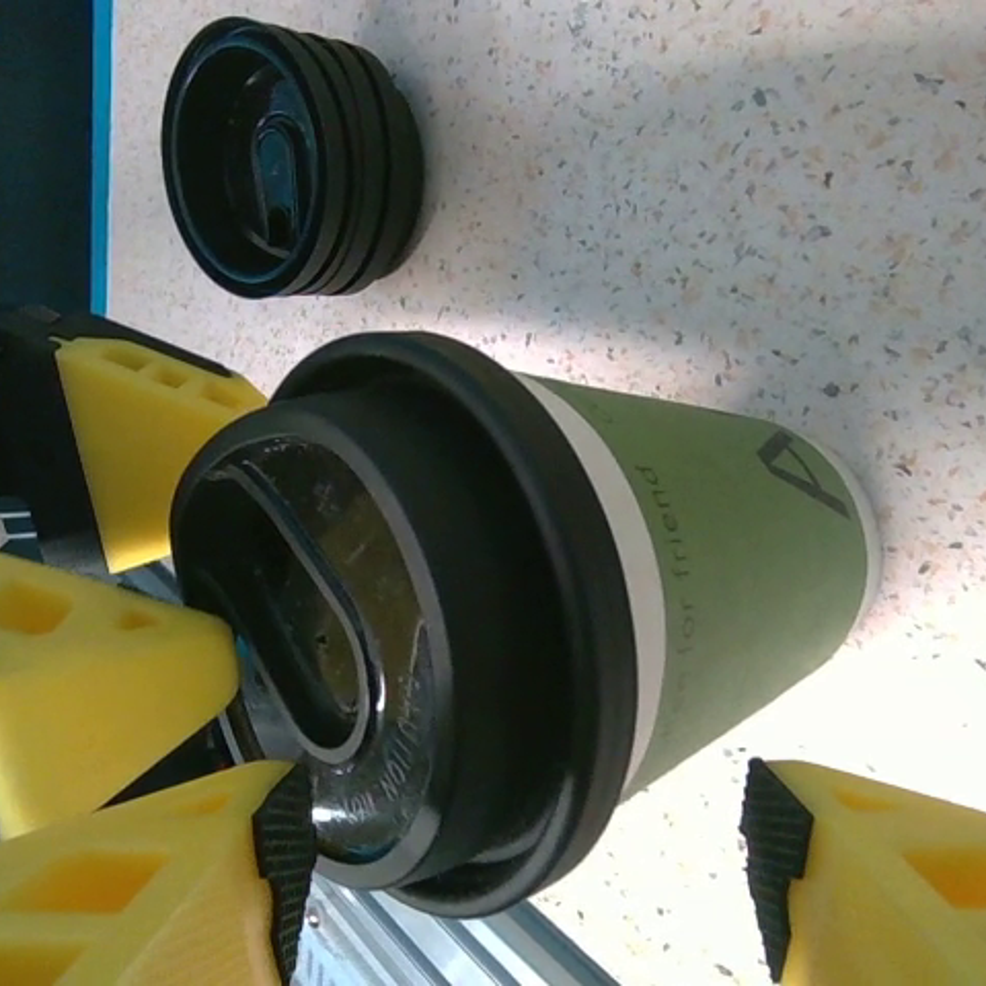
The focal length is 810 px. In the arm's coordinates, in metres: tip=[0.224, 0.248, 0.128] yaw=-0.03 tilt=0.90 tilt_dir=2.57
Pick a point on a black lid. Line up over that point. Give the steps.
Black lid: at (395, 528)
Going straight down, the gripper lands at: (575, 781)
Gap right in the picture ≈ -0.012 m
Gap up in the picture ≈ 0.032 m
Picture right, in the arm's axes = (cos(yaw), sin(yaw)) = (cos(-0.03), sin(-0.03)) = (1.000, -0.030)
Picture up, in the arm's axes = (-sin(yaw), cos(yaw)) = (0.030, 1.000)
Move = gap right × picture right + gap up × picture up = -0.012 × (1.000, -0.030) + 0.032 × (0.030, 1.000) = (-0.011, 0.032) m
Target = tip + move = (0.224, 0.248) + (-0.011, 0.032) = (0.213, 0.280) m
Length of the move = √((-0.011)² + 0.032²) = 0.034 m
Lined up before moving (within 0.02 m)? 0.034 ≥ 0.02, so no
